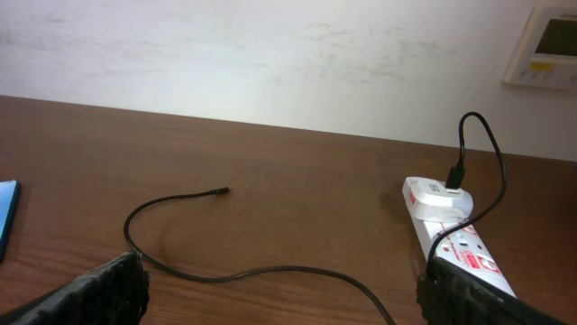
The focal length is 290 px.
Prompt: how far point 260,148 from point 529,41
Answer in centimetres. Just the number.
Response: 48.5

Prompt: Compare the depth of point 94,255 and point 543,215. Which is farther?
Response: point 543,215

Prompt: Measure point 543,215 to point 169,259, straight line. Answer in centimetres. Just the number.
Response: 50.8

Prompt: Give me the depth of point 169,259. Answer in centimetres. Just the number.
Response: 30.4

